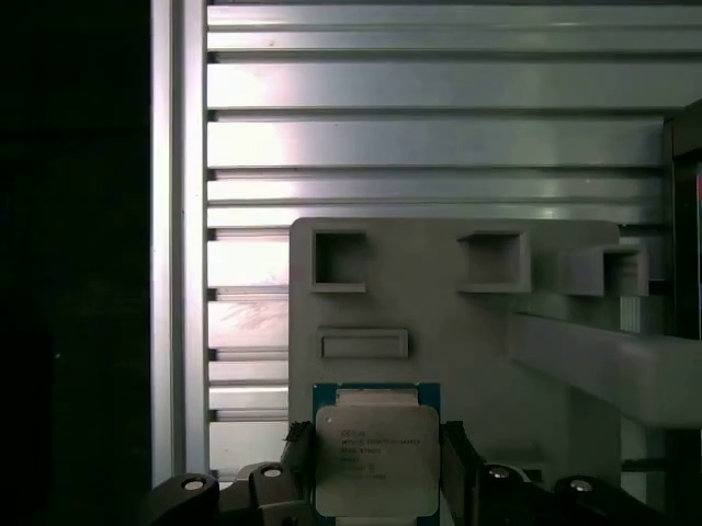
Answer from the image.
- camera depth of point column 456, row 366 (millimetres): 282
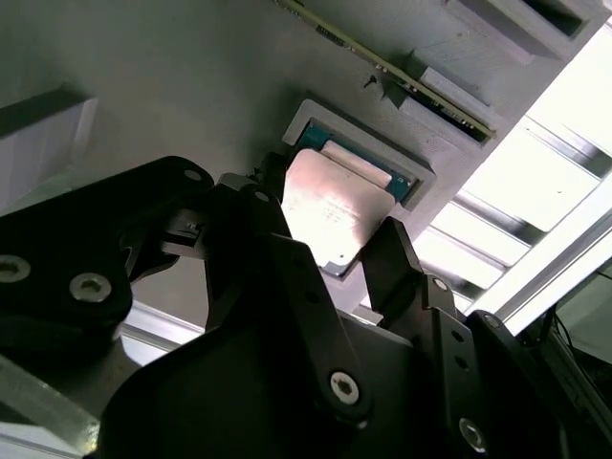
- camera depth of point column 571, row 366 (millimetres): 925
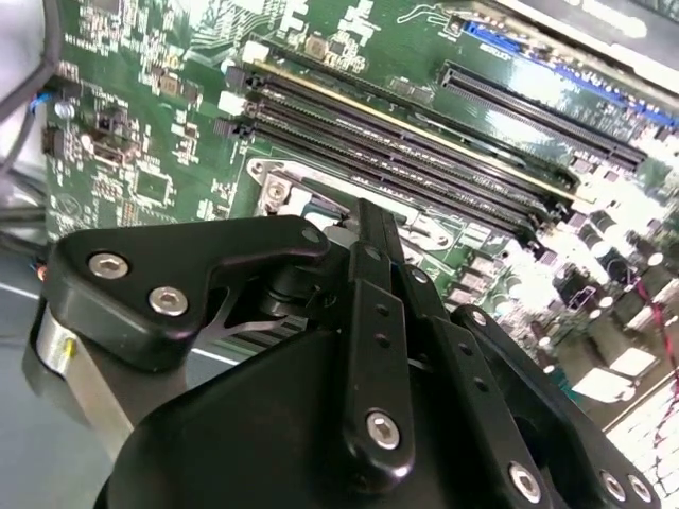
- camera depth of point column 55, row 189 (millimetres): 208
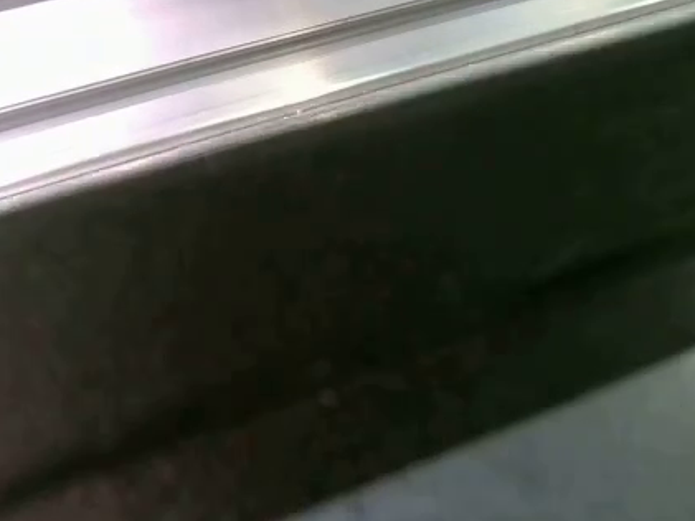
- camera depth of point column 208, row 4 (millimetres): 213
